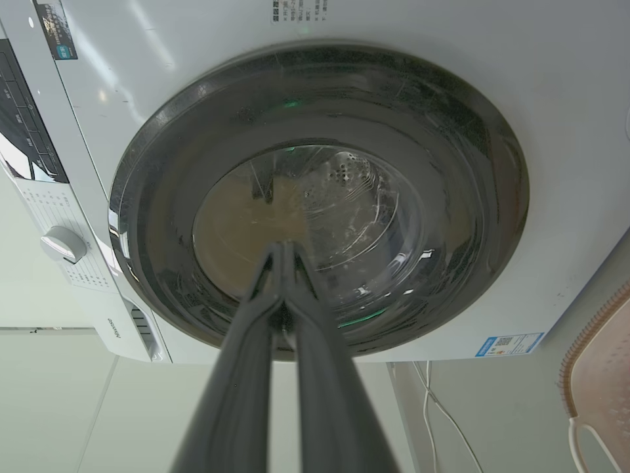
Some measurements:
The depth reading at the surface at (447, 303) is 0.493 m.
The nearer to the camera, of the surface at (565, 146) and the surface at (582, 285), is the surface at (565, 146).
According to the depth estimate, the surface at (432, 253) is 0.454 m from the camera.
